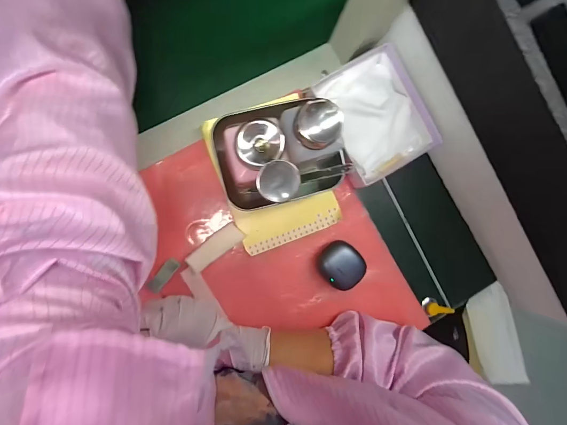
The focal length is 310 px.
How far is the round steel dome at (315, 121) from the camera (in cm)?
26.0
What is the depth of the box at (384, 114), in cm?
37.1
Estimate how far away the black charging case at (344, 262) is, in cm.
36.9
